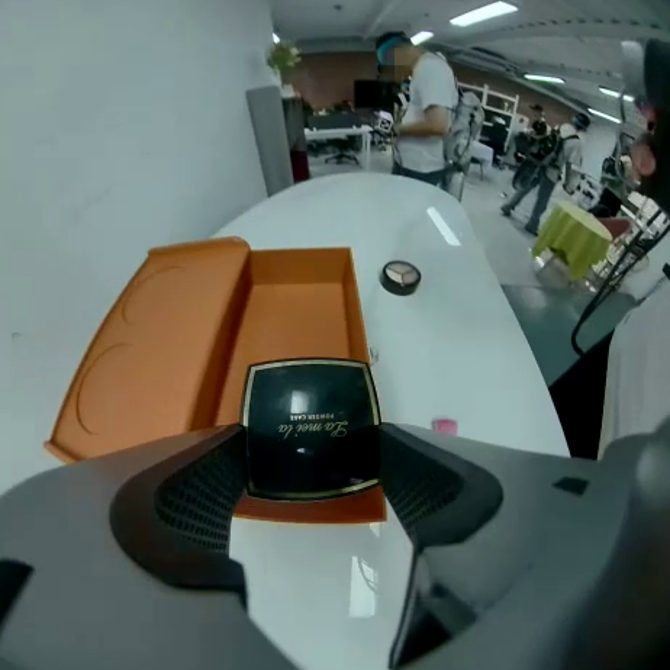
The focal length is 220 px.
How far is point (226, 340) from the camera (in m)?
0.20
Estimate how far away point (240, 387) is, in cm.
19.8
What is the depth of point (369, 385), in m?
0.10
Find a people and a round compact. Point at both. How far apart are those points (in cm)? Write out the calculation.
People: pixel (421, 131), depth ≈ 78.2 cm
Round compact: pixel (402, 277), depth ≈ 25.2 cm
Offset across the image ≈ 95.0 cm
Depth offset = 78.2 - 25.2 = 53.0 cm
Total distance = √(offset across the image² + depth offset²) = √(95.0² + 53.0²) = 108.8 cm
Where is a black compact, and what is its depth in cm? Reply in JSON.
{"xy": [311, 416], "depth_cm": 8.6}
